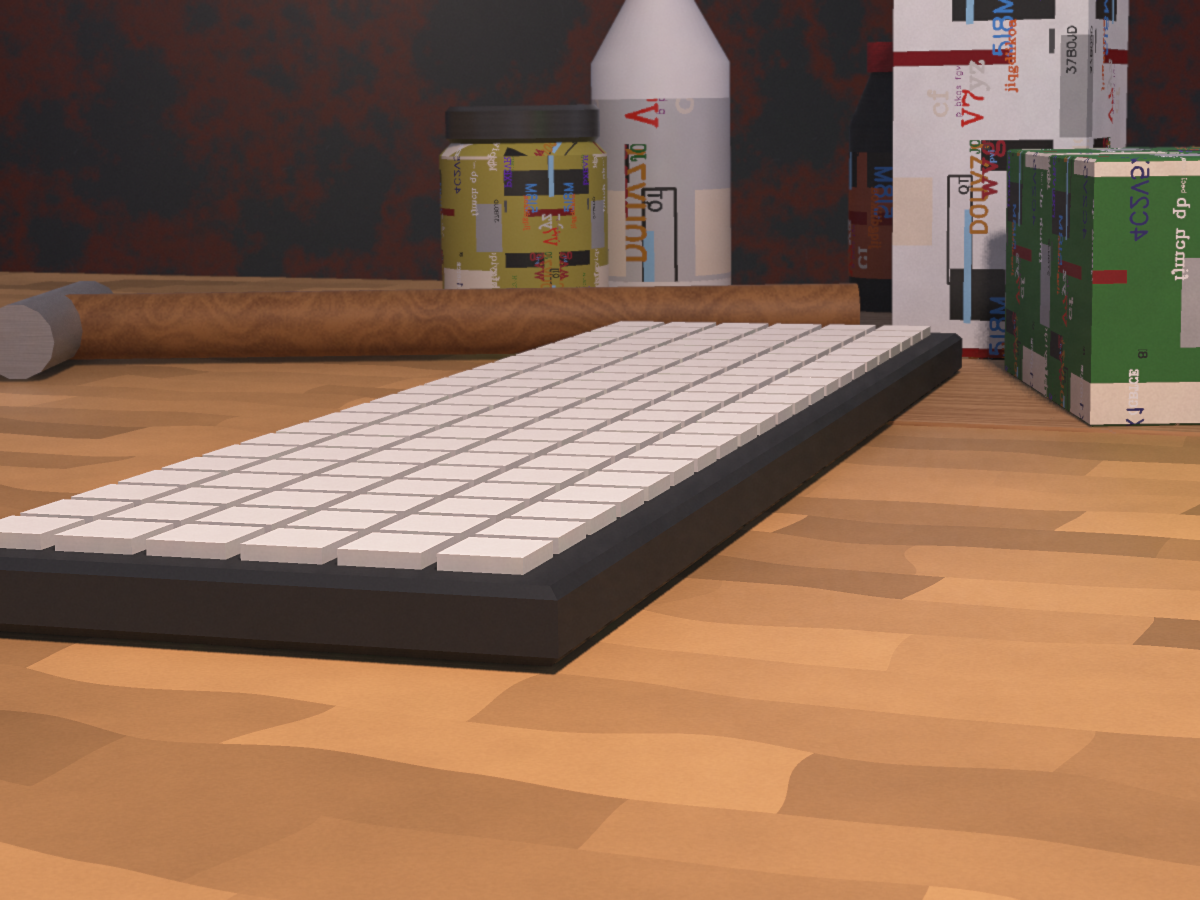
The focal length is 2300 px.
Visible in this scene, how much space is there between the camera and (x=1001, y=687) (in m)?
0.377

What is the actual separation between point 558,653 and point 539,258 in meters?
0.552

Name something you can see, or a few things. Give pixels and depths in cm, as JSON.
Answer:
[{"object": "box", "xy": [1106, 281], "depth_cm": 65.5}, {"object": "hammer", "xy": [375, 319], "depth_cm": 85.7}]

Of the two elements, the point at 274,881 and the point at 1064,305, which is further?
the point at 1064,305

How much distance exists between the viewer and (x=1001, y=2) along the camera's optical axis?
81.3 cm

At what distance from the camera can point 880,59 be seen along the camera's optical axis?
1015 mm

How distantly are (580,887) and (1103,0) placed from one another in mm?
608

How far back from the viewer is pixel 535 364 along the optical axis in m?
0.690

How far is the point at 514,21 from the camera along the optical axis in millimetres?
3273

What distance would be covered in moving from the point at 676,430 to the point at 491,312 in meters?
0.309

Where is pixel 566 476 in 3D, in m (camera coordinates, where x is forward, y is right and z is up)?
(0.483, -0.007, -0.006)

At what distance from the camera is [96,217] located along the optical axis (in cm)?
325.0

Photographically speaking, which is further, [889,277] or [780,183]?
[780,183]

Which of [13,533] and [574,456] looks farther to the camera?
[574,456]

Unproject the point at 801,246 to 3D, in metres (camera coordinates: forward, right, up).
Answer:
(3.366, 0.295, 0.298)

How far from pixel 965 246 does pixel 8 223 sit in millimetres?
2606

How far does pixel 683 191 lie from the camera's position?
1016 millimetres

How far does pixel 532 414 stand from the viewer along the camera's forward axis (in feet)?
1.900
